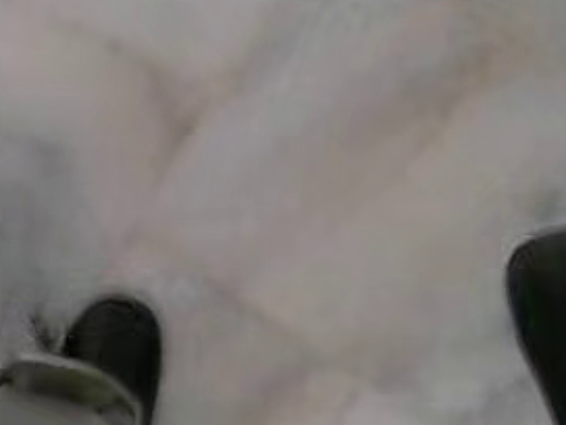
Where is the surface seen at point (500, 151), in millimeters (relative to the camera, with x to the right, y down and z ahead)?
(155, -45, 655)

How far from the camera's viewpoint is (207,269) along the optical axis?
0.64 metres

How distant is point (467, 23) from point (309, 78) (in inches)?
4.76

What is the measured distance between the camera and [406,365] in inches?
25.47

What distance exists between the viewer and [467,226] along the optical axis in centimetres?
65.2

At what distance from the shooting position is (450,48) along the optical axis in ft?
2.14

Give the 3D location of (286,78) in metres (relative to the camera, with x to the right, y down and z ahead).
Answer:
(0.000, -0.100, 0.641)

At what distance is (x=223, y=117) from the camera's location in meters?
0.64

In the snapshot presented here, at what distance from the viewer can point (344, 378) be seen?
25.32 inches

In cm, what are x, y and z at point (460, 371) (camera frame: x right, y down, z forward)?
(12.7, 11.7, 65.0)

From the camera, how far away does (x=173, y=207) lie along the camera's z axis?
0.63 metres

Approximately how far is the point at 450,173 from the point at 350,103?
0.294ft

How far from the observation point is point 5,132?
2.042 ft

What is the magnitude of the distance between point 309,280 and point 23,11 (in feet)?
0.98

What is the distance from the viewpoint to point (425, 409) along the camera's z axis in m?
0.65

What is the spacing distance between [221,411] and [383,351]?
129 millimetres

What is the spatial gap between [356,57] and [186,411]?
0.29 meters

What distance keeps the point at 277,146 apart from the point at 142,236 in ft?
0.40
